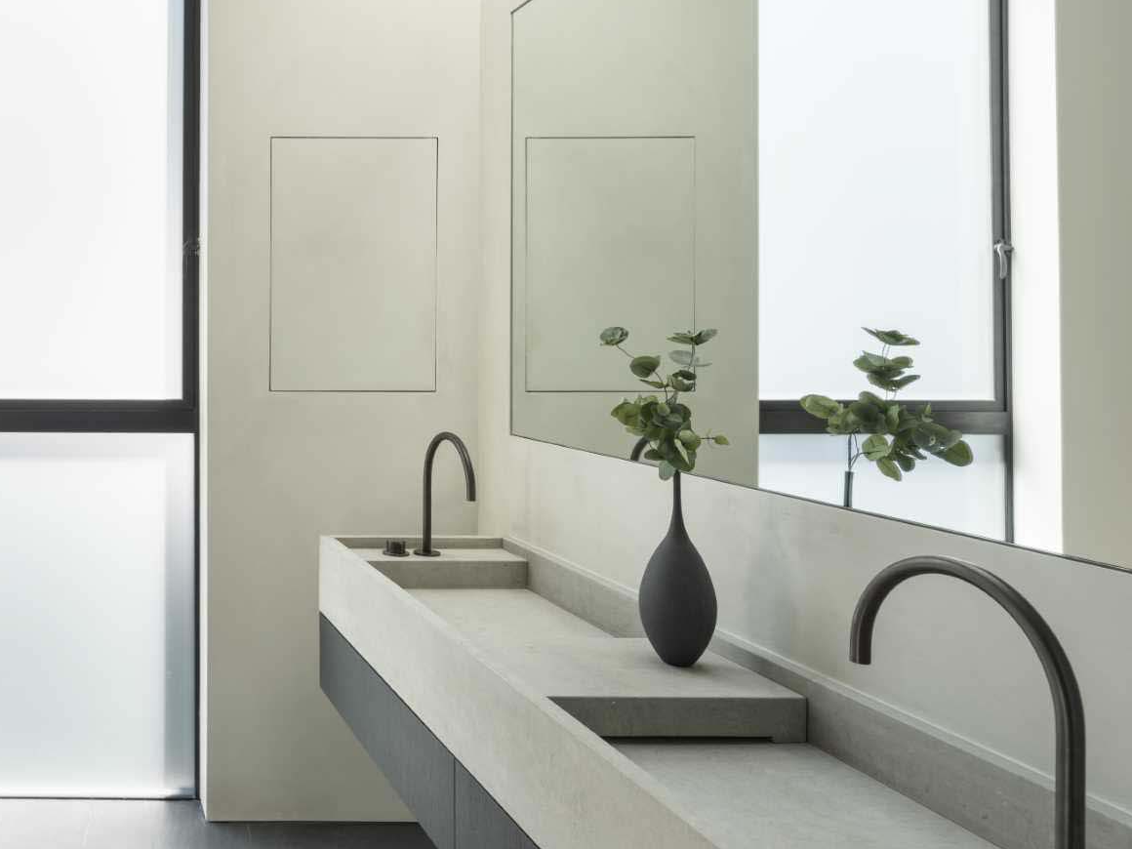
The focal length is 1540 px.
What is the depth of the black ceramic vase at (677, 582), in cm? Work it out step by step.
Opposite edges: (677, 471), (686, 669)
True size ≈ 32.4 cm
Apparent size = √((686 − 677)² + (669 − 471)²) = 198 px
Distance = focal length × true size / apparent size = 1540 × 32.4 / 198 = 252.0 cm
